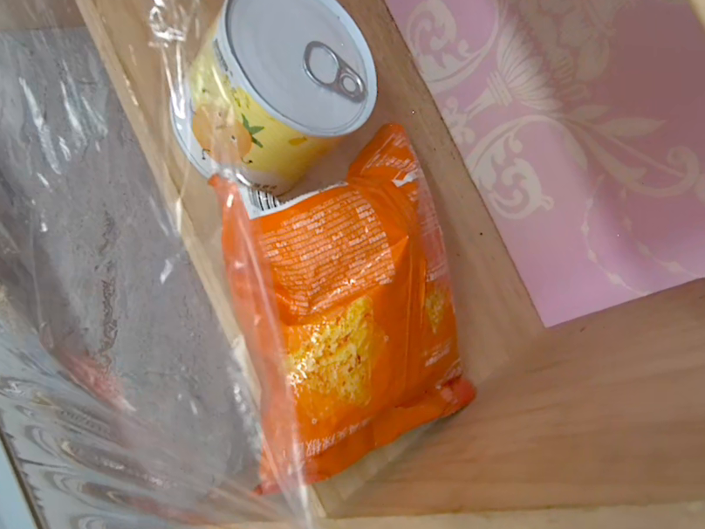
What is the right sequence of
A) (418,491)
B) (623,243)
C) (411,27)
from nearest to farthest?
1. (418,491)
2. (623,243)
3. (411,27)

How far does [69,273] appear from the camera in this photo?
17.09 inches

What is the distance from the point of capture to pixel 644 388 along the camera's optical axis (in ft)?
0.691

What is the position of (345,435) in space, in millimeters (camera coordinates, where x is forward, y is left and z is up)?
(236, 3, -63)

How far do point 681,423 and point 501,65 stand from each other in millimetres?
309

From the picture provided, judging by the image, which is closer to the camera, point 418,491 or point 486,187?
point 418,491

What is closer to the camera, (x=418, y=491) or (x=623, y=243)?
(x=418, y=491)

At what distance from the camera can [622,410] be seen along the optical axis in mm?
203

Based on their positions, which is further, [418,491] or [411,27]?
[411,27]

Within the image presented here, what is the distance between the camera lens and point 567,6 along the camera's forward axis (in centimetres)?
38.1

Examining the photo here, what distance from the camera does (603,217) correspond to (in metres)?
0.412

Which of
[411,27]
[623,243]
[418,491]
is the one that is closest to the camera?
[418,491]

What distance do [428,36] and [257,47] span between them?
0.256 metres

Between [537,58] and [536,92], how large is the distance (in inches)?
0.85

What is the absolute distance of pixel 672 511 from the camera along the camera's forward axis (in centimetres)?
14.0

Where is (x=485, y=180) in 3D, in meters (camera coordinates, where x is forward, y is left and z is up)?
(0.464, -0.105, 0.063)

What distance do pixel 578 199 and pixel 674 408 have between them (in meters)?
0.258

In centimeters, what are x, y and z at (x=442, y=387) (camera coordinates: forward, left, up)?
(30.1, -4.6, -5.7)

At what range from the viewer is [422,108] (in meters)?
0.383

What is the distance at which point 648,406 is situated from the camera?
0.641ft

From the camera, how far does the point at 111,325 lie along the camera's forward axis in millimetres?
440

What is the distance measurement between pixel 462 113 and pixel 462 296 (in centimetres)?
16.9

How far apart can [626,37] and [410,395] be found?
25.7 centimetres
